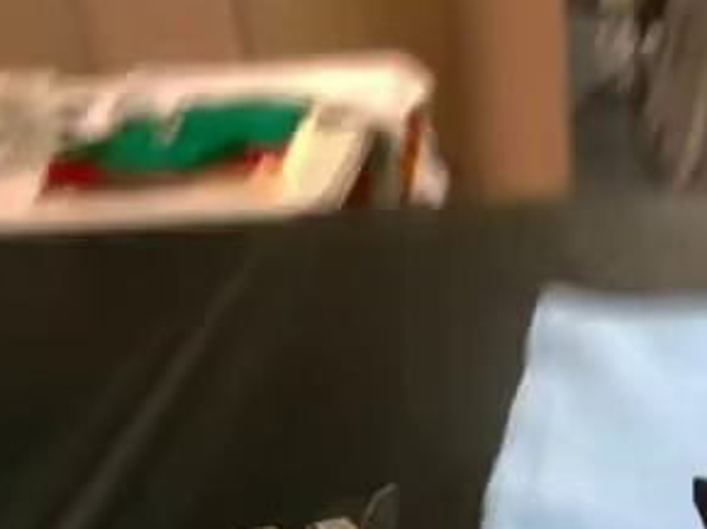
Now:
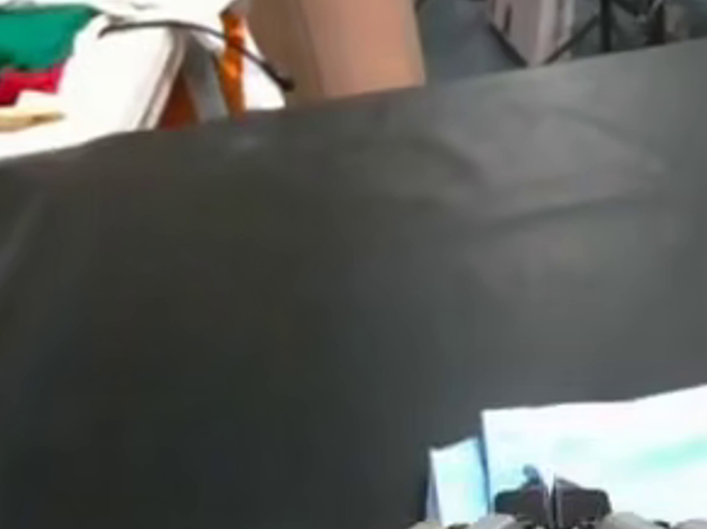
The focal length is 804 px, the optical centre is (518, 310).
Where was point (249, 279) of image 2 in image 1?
[399, 334]
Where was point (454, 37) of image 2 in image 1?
[606, 147]
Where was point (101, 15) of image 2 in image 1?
[315, 114]
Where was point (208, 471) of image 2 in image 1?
[352, 460]
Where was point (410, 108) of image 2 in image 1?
[551, 222]
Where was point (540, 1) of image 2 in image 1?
[689, 125]
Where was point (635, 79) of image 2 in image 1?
out of view
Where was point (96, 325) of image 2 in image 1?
[288, 350]
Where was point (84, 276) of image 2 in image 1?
[282, 314]
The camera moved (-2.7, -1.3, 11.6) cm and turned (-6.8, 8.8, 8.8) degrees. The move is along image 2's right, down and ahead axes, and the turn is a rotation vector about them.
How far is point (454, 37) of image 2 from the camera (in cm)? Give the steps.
In image 1: (606, 147)
Lens distortion: small
Corrected for the turn = (606, 147) rotated by (6.8, -8.8, -8.8) degrees = (449, 43)
Disparity in y = 43 − 37 = 6 px, too small to triangulate
Estimated depth ≈ 303.3 cm
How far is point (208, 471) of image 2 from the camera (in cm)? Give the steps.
In image 1: (352, 460)
Lens distortion: small
Corrected for the turn = (352, 460) rotated by (6.8, -8.8, -8.8) degrees = (241, 401)
Disparity in y = 401 − 471 = -70 px
Pixels from centre = 401 − 310 = 91 px
Depth = (focal length × move down − pixels from centre × move ahead) ÷ disparity = (804 × (-1.3) − 91 × 11.6) ÷ (-70) = (-1045.2 − 1055.6) ÷ (-70) = -2100.8 ÷ (-70) = 30.0 cm
